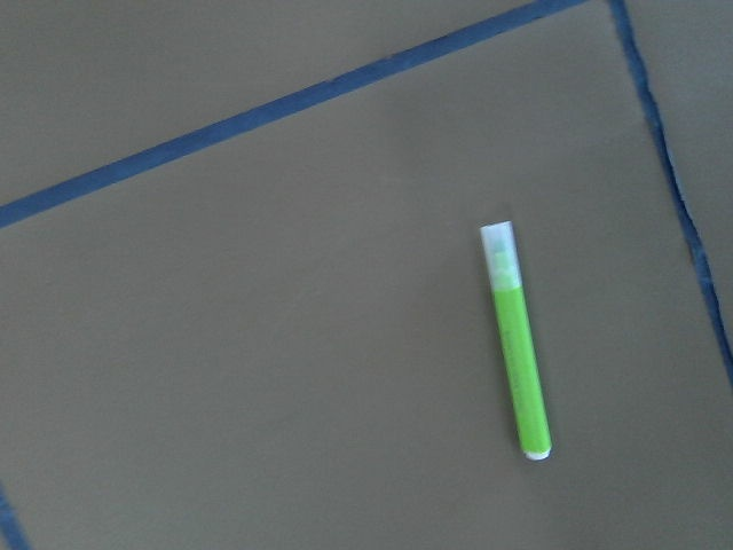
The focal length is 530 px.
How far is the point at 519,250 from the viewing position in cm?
30.3

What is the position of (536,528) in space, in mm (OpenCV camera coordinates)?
(101, 150, 319)

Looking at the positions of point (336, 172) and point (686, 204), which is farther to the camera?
point (686, 204)

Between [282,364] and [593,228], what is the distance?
0.635ft

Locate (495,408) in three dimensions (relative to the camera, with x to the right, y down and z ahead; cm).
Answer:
(7.5, 7.6, 31.0)

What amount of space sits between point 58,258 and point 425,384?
20.7 centimetres

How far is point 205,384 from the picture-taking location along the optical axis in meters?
0.289

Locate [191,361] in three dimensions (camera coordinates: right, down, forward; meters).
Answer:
(-0.094, 0.045, 0.287)

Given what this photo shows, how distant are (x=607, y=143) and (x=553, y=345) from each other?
0.120 metres

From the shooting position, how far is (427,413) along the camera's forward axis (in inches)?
12.02

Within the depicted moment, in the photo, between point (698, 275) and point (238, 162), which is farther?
point (698, 275)

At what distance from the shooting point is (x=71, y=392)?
0.281m

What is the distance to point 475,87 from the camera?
29.5 cm

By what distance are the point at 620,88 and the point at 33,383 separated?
36.0 cm

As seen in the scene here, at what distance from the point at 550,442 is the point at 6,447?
300 millimetres

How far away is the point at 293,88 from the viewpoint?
0.933 ft

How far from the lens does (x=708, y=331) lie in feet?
1.055

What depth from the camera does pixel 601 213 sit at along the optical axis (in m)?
0.307

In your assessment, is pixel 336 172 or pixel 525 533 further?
pixel 525 533

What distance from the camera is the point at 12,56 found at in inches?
10.50

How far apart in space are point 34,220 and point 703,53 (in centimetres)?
38.3
